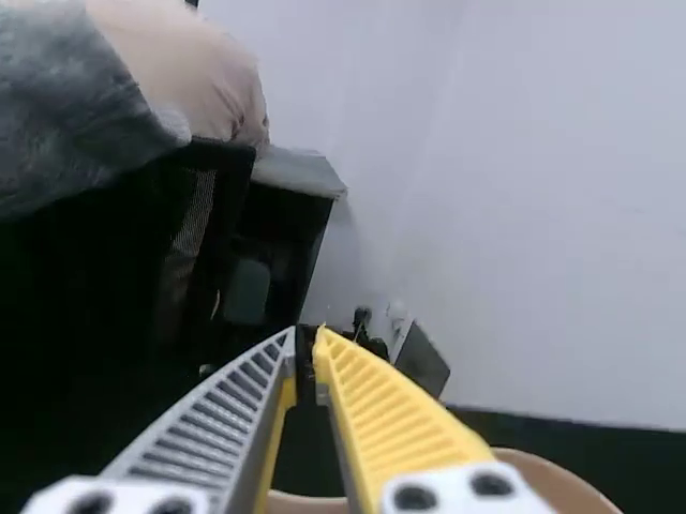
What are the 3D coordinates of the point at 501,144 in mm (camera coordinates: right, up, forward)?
(385, 243, 1110)

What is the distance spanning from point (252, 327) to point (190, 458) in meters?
0.67

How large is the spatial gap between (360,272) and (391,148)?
1.316 ft

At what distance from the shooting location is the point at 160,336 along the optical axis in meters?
0.60

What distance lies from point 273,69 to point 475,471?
4.787 ft

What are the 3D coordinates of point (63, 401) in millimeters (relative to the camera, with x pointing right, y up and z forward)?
(-227, -128, 416)

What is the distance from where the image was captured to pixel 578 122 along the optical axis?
90.9 cm

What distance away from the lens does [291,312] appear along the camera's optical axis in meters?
1.54

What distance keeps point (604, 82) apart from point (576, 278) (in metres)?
0.35

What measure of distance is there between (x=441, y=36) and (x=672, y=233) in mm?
876

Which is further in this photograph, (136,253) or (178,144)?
(136,253)

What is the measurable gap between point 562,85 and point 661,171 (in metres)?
0.31

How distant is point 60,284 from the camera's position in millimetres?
499

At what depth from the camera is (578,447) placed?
533 mm

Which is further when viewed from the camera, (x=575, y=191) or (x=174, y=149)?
(x=575, y=191)

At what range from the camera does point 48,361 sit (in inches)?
17.94

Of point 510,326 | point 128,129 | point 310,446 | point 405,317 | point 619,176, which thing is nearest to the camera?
point 128,129

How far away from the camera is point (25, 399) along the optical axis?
0.41 metres

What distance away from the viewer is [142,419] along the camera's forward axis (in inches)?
16.57

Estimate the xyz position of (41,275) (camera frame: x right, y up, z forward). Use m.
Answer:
(-0.287, -0.025, 0.484)

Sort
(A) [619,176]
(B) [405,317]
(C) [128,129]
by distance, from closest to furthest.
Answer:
(C) [128,129], (A) [619,176], (B) [405,317]

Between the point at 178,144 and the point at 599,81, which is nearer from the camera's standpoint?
the point at 178,144

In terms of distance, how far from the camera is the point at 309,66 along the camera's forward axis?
1401 millimetres
